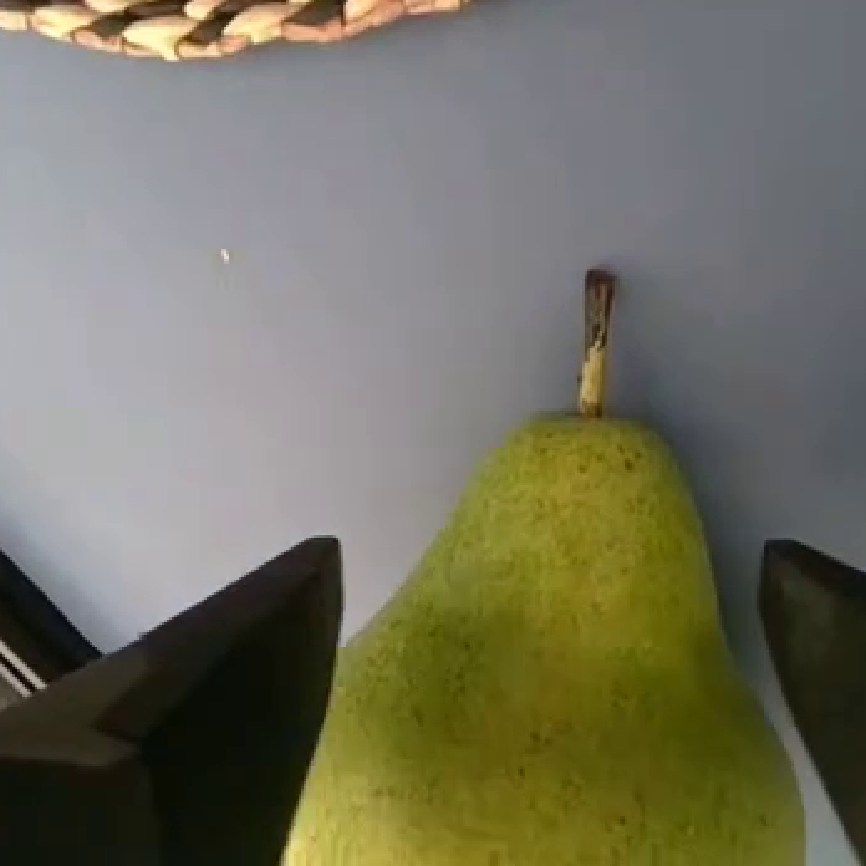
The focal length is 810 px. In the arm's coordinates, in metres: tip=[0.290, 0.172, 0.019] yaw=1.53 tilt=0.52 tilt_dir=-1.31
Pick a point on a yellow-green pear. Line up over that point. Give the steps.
Yellow-green pear: at (558, 643)
Spot straight below the gripper: (566, 566)
Offset right in the image ≈ 0.006 m
Offset up in the image ≈ 0.003 m
Image right, in the arm's axes = (cos(yaw), sin(yaw)) = (cos(1.53), sin(1.53)) = (0.041, 0.999)
Image up, in the arm's axes = (-sin(yaw), cos(yaw)) = (-0.999, 0.041)
Move = offset right × image right + offset up × image up = 0.006 × (0.041, 0.999) + 0.003 × (-0.999, 0.041) = (-0.003, 0.006) m
Target = tip + move = (0.290, 0.172) + (-0.003, 0.006) = (0.287, 0.178) m
Distance to move = √((-0.003)² + 0.006²) = 0.007 m
Lined up before moving (within 0.02 m)? 0.007 < 0.02, so yes
